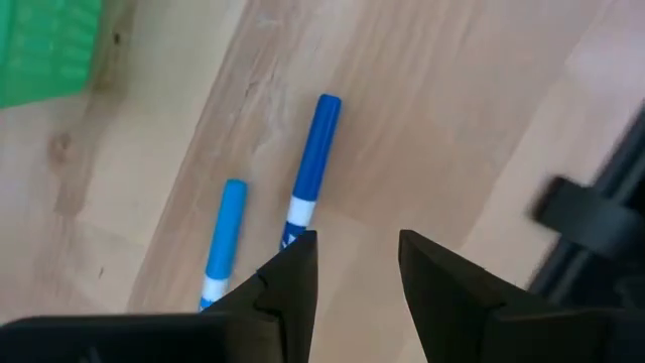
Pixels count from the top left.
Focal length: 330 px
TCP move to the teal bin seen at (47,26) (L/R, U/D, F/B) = left by 10.1 centimetres, then up by 6.8 centimetres, then forward by 2.0 centimetres
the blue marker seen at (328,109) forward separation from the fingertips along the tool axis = 4.8 centimetres
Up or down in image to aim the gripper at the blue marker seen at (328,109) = up
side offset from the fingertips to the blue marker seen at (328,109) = left by 0.9 centimetres
